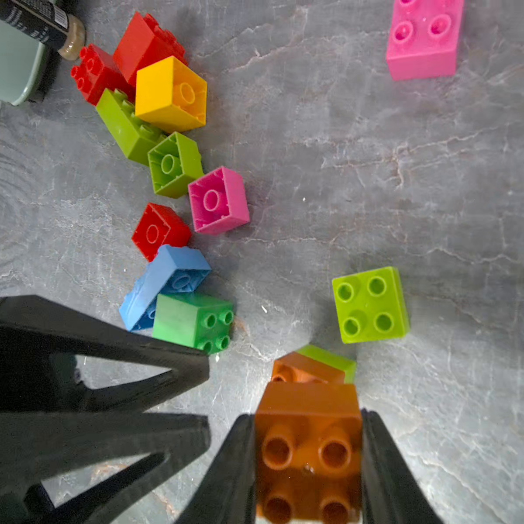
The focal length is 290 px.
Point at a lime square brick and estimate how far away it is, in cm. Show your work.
Pixel: (371, 310)
Edge pixels: (337, 313), (404, 299)
Size in the image = sqrt((404 - 337)^2 + (313 - 299)^2) = 68 px
Physical size: about 3.3 cm
Depth = focal length * physical size / size in the image = 290 * 3.3 / 68 = 14.1 cm
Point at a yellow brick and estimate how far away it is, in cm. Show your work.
Pixel: (170, 106)
Edge pixels: (136, 93), (206, 96)
Size in the image = sqrt((206 - 136)^2 + (96 - 93)^2) = 70 px
Physical size: about 4.9 cm
Depth = focal length * physical size / size in the image = 290 * 4.9 / 70 = 20.3 cm
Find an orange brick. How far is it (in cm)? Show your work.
Pixel: (295, 368)
Edge pixels: (273, 366), (336, 368)
Size in the image = sqrt((336 - 273)^2 + (368 - 366)^2) = 63 px
Physical size: about 3.2 cm
Depth = focal length * physical size / size in the image = 290 * 3.2 / 63 = 14.7 cm
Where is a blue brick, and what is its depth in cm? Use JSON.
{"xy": [179, 268], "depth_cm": 19.2}
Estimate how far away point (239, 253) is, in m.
0.21
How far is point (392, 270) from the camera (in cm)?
14.2
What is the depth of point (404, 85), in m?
0.16
